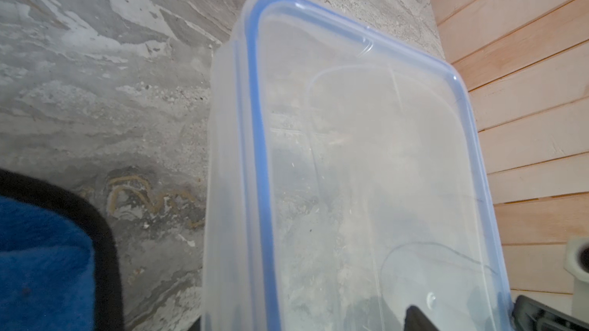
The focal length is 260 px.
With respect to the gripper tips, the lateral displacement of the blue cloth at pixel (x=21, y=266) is 0.087 m to the left.
